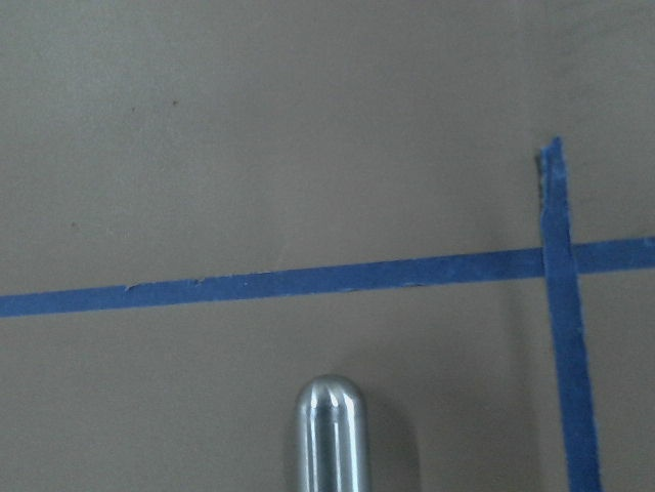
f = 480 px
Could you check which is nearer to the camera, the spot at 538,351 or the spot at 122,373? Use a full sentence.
Of the spot at 122,373 and the spot at 538,351, the one nearer the lens is the spot at 538,351.
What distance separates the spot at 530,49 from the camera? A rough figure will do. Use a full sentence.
In camera coordinates, the spot at 530,49 has a depth of 166 mm.
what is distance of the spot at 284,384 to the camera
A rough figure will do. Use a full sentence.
The distance between the lens and the spot at 284,384 is 178 mm.
